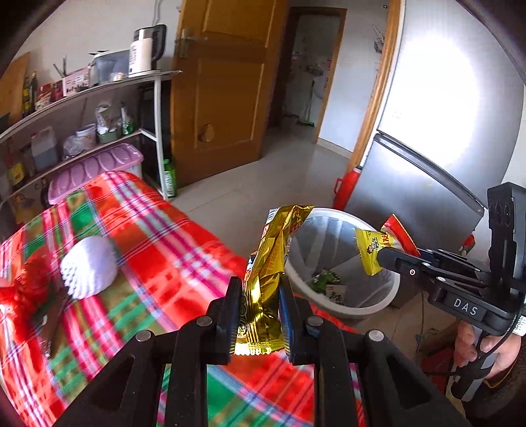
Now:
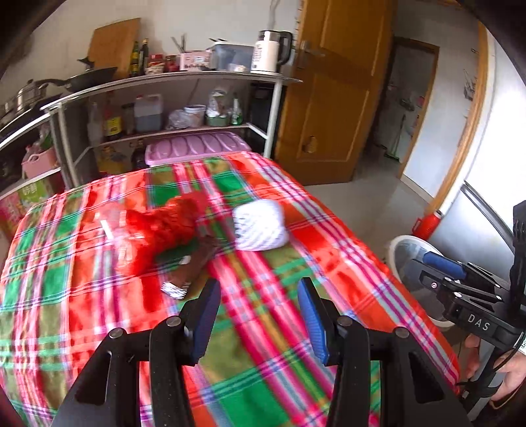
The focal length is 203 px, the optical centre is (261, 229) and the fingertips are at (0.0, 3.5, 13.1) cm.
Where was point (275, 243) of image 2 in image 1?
[98, 285]
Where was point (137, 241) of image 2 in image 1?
[11, 313]
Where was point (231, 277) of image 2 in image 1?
[77, 329]
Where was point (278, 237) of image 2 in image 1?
[95, 280]
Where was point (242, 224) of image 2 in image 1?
[67, 274]
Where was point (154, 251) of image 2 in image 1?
[23, 319]
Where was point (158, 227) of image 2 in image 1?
[18, 296]
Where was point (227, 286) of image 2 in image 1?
[76, 339]
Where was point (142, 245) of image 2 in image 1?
[14, 317]
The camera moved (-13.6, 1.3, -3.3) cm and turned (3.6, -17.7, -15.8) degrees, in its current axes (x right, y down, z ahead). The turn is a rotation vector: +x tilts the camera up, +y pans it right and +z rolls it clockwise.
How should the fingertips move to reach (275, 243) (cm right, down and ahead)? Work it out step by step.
Match in image 1: (98, 285)
Lens distortion: too large to triangulate
Depth: about 20.8 cm
Right of the camera = (x - centre x) * depth / focal length = (275 - 261) * 20.8 / 203 = 1.4 cm
Down from the camera = (y - centre y) * depth / focal length = (243 - 229) * 20.8 / 203 = 1.4 cm
From the fingertips = (right, down, depth) - fingertips = (1.4, 1.4, 20.8) - (0.0, 3.5, 13.1) = (1.4, -2.1, 7.7) cm
Would closing now pinch that exact spot? no
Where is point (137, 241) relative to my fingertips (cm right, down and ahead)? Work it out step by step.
Match in image 1: (11, 313)
Lens distortion: too large to triangulate
Depth: about 17.5 cm
Right of the camera: about -12.3 cm
Down from the camera: about 1.2 cm
From the fingertips = (right, down, depth) - fingertips = (-12.3, 1.2, 17.5) - (0.0, 3.5, 13.1) = (-12.3, -2.3, 4.4) cm
Would closing now pinch that exact spot? no
